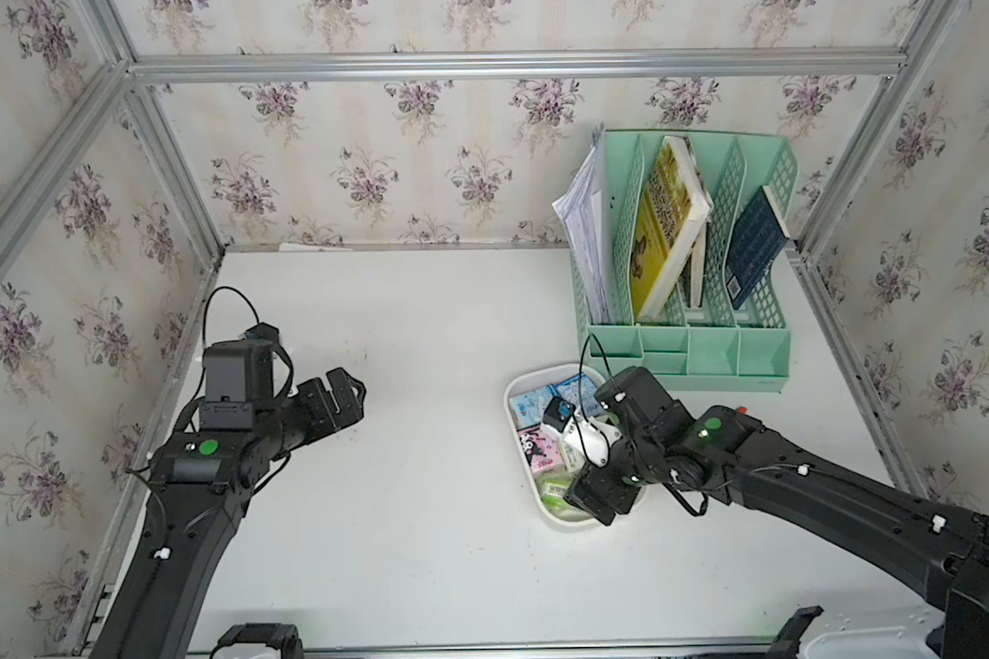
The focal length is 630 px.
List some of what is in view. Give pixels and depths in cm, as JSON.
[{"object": "dark blue notebook", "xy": [759, 236], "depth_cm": 106.1}, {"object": "white paper stack", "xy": [582, 205], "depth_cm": 87.9}, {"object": "yellow book", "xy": [675, 204], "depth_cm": 96.1}]
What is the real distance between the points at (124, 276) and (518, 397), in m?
0.659
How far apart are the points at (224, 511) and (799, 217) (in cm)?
114.7
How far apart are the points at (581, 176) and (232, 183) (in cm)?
65.9
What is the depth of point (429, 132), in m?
1.085
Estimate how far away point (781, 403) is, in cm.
101.4
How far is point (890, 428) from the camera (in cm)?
104.0
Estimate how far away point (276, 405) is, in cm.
66.1
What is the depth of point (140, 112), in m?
1.005
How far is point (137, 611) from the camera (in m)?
0.437
